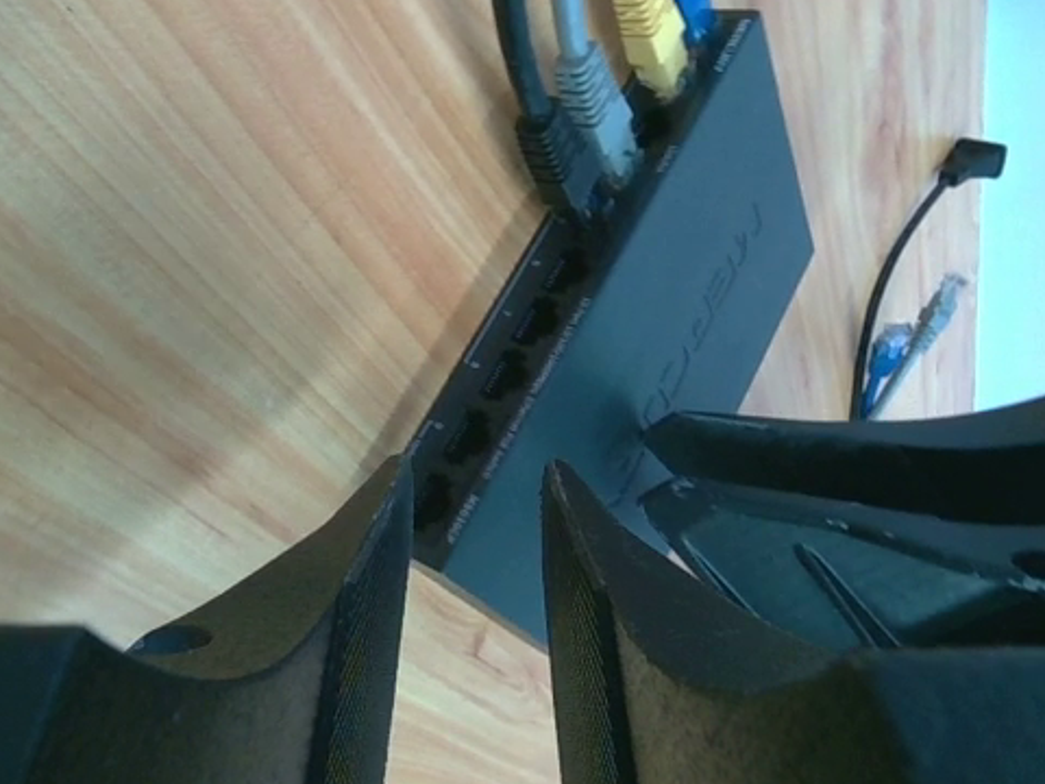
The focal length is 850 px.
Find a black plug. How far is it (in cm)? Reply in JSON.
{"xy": [976, 160], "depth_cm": 46.7}
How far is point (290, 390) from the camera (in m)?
0.159
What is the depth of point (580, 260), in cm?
19.6
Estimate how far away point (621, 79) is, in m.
0.214
